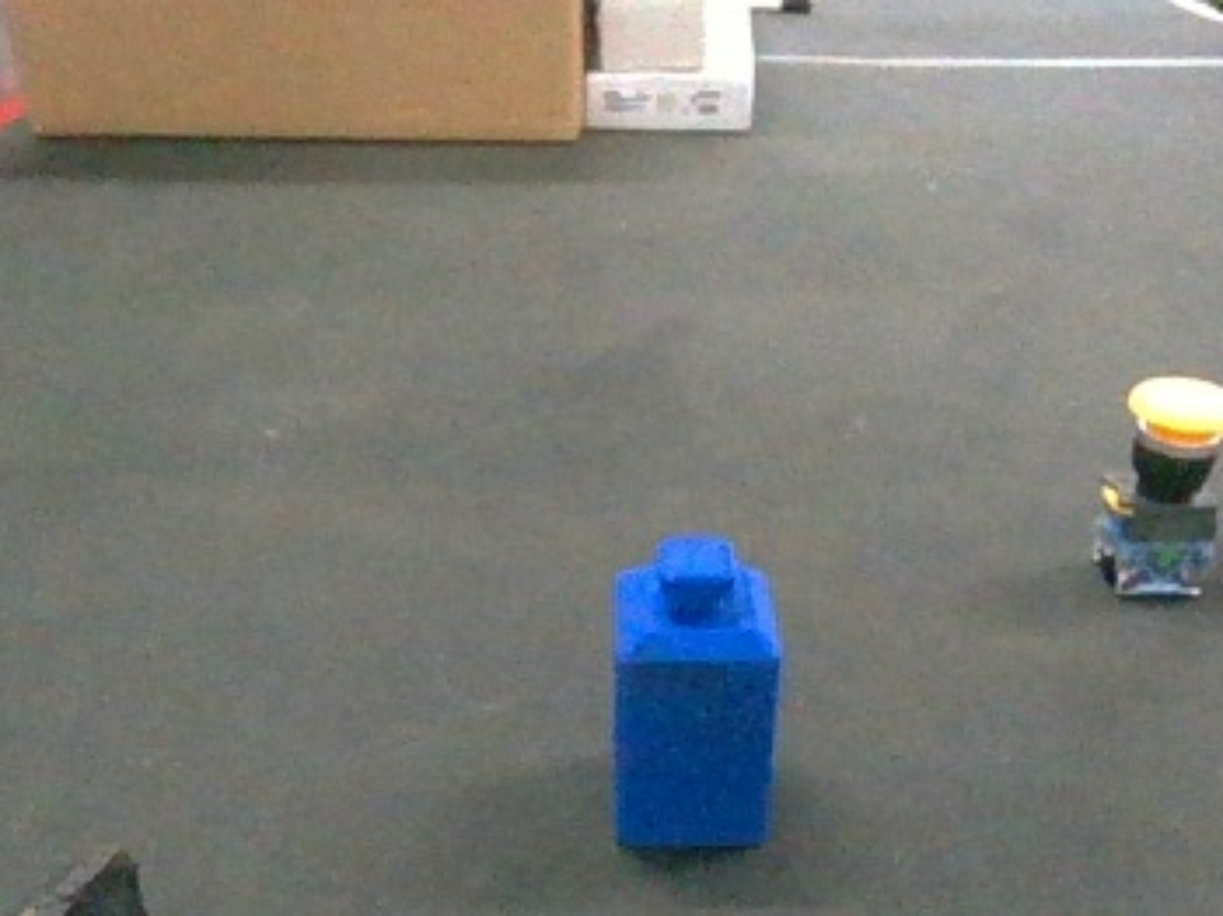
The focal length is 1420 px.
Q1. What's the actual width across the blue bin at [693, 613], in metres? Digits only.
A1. 0.045

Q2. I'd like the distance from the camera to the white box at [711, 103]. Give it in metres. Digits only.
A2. 1.171

